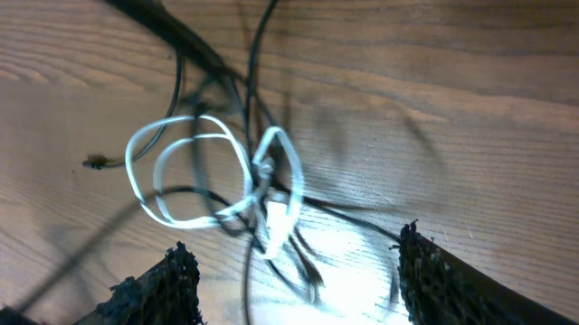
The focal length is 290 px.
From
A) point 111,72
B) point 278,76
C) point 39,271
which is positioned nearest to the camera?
point 278,76

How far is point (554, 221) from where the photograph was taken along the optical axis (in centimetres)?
19.4

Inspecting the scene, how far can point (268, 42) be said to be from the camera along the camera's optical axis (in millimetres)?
251

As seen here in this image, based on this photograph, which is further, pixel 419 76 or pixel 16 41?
pixel 16 41

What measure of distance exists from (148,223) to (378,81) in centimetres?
28.9

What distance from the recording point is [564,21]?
178 mm

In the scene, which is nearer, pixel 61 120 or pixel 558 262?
pixel 558 262

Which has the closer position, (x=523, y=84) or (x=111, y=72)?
(x=523, y=84)

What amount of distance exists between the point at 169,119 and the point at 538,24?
30.7cm

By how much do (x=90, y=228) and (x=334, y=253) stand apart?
322 mm

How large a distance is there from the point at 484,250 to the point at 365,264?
0.291ft

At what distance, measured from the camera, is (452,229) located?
0.715 ft

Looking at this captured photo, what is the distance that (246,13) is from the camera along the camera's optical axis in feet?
0.834

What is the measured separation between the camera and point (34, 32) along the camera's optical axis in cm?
36.4

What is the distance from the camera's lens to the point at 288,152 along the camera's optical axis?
25.9cm

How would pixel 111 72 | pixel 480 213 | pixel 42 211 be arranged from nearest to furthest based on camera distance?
pixel 480 213 < pixel 111 72 < pixel 42 211

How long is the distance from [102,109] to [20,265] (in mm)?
331

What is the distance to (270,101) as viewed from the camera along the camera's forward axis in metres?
0.258

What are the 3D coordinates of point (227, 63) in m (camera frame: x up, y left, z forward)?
(0.089, 0.054, 0.269)

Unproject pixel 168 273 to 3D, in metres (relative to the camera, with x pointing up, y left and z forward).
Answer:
(-0.031, 0.033, 0.081)

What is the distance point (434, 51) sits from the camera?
0.206 metres

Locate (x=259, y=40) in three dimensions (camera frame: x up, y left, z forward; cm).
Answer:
(10.5, 2.4, 25.4)

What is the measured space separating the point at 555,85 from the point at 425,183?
0.099 meters
